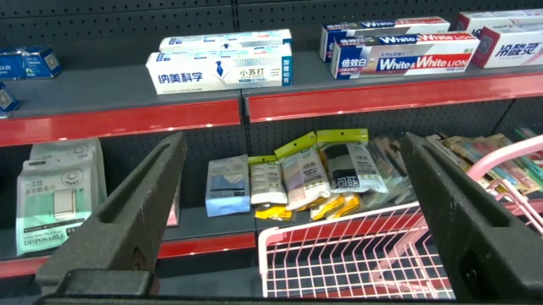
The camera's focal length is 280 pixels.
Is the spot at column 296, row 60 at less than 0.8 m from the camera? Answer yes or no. Yes.
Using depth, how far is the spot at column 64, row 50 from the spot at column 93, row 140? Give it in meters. 0.282 m.
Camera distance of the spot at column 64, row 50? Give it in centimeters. 59.6 cm.
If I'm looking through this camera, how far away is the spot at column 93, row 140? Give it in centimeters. 80.0 cm.
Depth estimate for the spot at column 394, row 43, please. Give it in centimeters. 43.7 cm.
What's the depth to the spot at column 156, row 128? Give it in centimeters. 43.1 cm.
